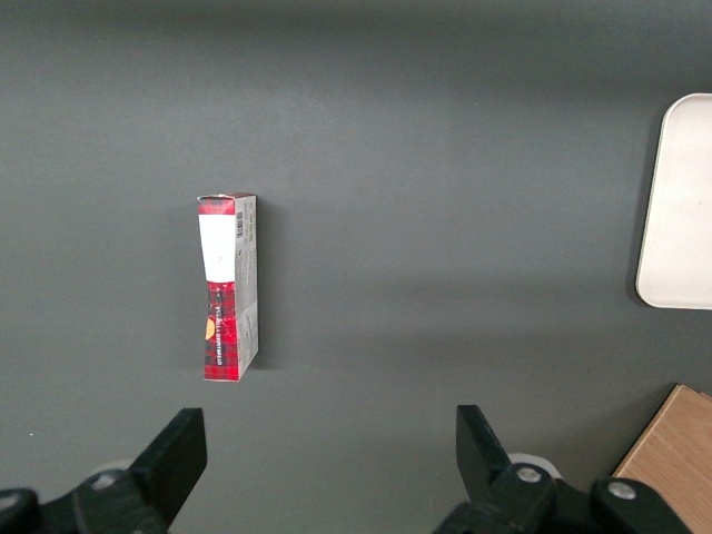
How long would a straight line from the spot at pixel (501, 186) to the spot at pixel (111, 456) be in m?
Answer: 0.644
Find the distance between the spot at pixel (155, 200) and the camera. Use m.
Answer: 0.527
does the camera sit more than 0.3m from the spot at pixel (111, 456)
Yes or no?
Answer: Yes.
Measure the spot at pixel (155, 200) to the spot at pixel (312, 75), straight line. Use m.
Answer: 0.243
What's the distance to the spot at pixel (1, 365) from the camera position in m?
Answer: 0.496
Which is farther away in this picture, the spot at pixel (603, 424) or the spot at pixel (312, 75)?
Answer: spot at pixel (603, 424)
